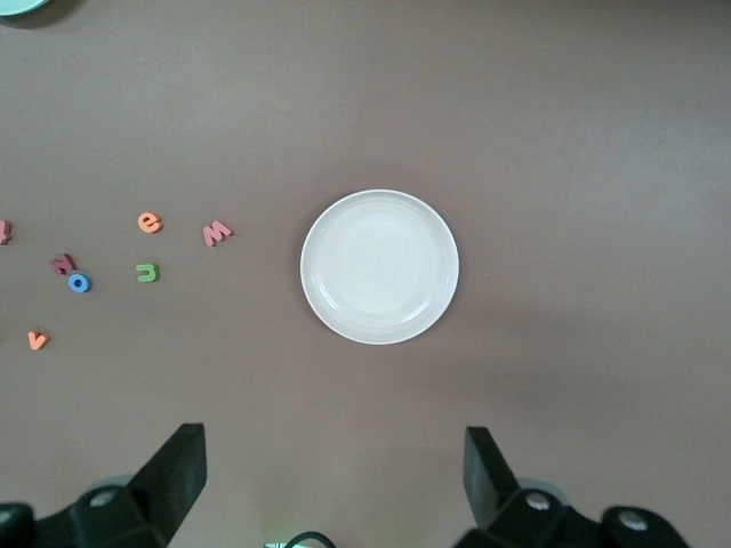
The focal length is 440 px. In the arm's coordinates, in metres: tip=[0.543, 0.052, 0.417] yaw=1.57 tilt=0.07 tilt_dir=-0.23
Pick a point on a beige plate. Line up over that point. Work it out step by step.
Beige plate: pixel (380, 266)
Going straight down, the gripper lands at: (361, 262)
Offset right in the picture ≈ 0.025 m
Offset up in the picture ≈ -0.006 m
Picture right, in the arm's axes = (cos(yaw), sin(yaw)) = (cos(1.57), sin(1.57)) = (0.001, 1.000)
Picture up, in the arm's axes = (-sin(yaw), cos(yaw)) = (-1.000, 0.001)
Move = offset right * picture right + offset up * picture up = 0.025 * (0.001, 1.000) + (-0.006) * (-1.000, 0.001) = (0.006, 0.025) m
Target = tip + move = (0.543, 0.052) + (0.006, 0.025) = (0.549, 0.077) m
Distance to move = sqrt(0.006^2 + 0.025^2) = 0.026 m
Lined up already (within 0.02 m)? 0.026 >= 0.02, so no
